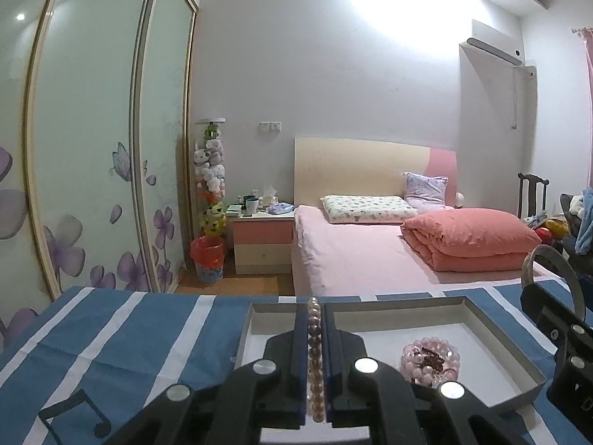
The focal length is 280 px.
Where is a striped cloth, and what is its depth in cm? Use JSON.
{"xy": [119, 346], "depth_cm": 28.5}
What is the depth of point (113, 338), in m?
0.30
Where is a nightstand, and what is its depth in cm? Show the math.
Location: (263, 237)
Endpoints: (260, 211), (262, 273)
Size in pixels = √((262 - 260)² + (273 - 211)²) = 62 px
True size ≈ 46.9 cm
Depth = focal length · true size / size in pixels = 280 · 46.9 / 62 = 211.8 cm
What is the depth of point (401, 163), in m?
2.23
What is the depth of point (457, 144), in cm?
230.2
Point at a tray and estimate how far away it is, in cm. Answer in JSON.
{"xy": [495, 371], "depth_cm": 26.9}
